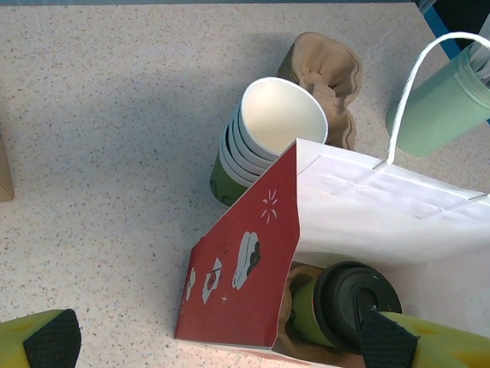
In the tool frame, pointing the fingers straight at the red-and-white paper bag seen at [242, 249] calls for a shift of 0.014 meters to the right and 0.057 meters down.
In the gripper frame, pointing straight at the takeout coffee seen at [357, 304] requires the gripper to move down.
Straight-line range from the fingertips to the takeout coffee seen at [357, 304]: 0.257 meters.
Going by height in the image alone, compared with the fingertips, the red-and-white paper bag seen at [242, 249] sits higher.
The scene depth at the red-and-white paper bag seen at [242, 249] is 0.227 meters.
